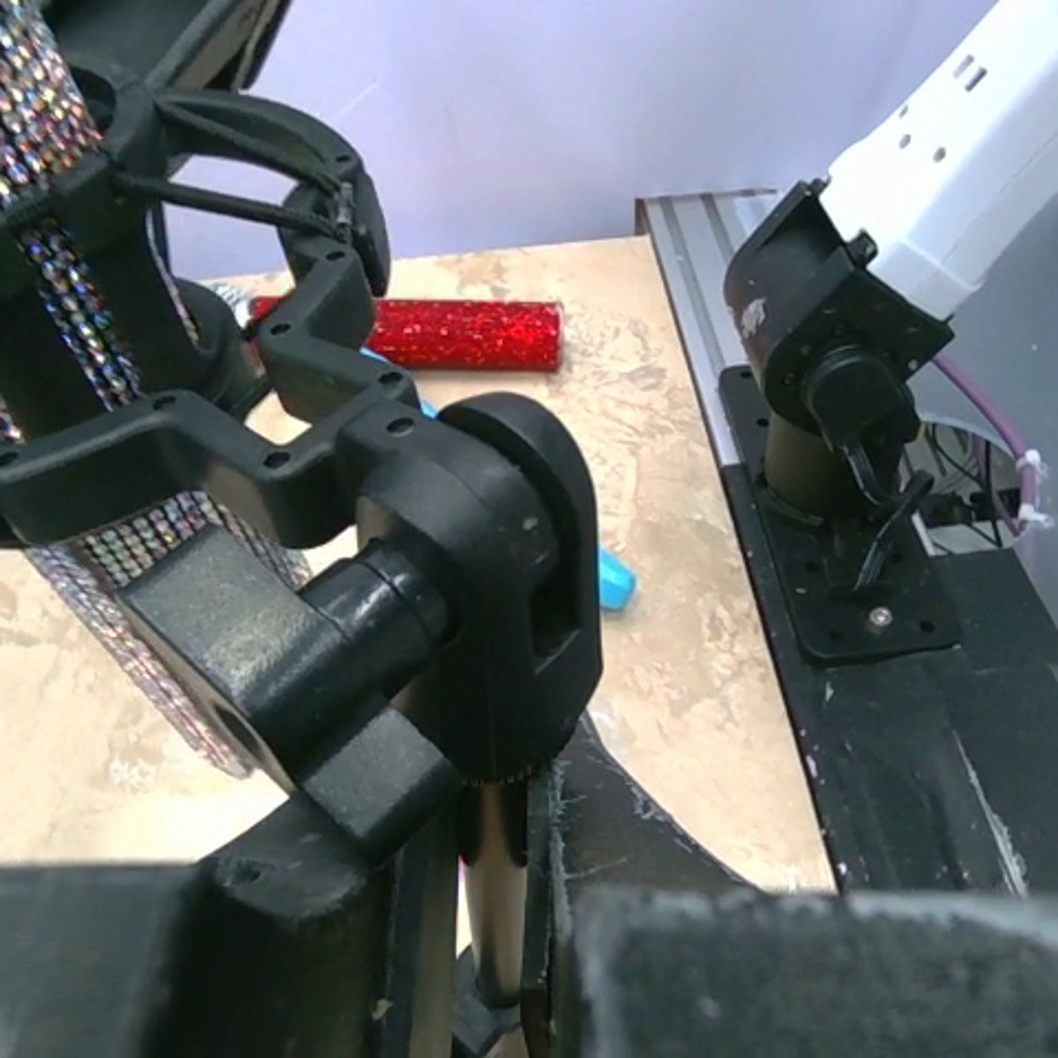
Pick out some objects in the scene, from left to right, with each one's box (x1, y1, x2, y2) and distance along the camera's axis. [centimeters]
- red glitter cylinder: [251, 298, 562, 373]; 55.1 cm
- blue plastic object: [364, 348, 637, 611]; 43.1 cm

